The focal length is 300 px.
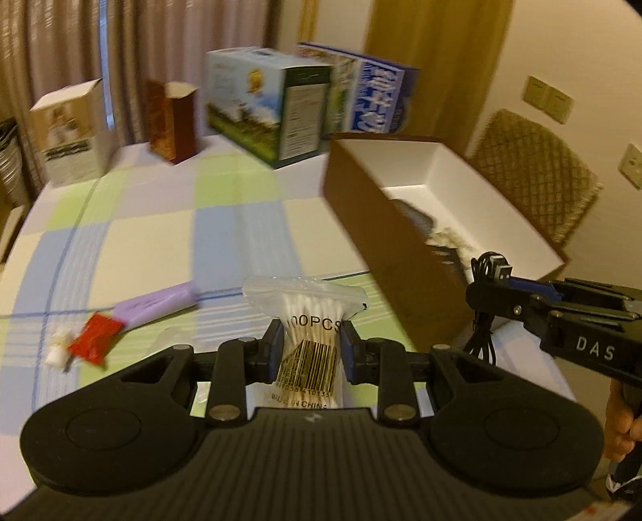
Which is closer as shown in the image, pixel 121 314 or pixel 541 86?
pixel 121 314

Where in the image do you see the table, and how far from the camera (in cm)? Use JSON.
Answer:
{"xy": [161, 241], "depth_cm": 39.3}

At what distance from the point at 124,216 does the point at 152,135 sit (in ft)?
0.692

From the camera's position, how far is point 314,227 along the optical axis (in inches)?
18.16

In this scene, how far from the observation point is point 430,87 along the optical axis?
28.30 inches

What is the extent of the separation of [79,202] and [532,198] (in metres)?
1.089

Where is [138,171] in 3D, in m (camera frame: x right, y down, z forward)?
(-0.345, -0.171, 0.503)

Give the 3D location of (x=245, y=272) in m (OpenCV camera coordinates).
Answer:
(-0.088, 0.018, 0.380)

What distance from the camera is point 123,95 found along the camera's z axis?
1019 mm

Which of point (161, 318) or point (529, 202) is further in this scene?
point (529, 202)

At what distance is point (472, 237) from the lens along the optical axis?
50.0 centimetres

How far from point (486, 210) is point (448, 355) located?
46.6cm

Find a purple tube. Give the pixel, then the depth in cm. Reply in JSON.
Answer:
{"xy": [157, 307], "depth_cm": 30.6}

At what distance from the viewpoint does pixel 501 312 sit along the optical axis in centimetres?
18.3

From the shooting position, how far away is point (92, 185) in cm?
45.5

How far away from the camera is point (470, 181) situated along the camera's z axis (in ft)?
1.579

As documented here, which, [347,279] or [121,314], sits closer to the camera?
[121,314]

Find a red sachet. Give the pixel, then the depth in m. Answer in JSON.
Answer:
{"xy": [94, 339], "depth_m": 0.251}

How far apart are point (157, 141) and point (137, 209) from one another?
0.593 ft

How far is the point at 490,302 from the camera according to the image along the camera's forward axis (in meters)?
0.191
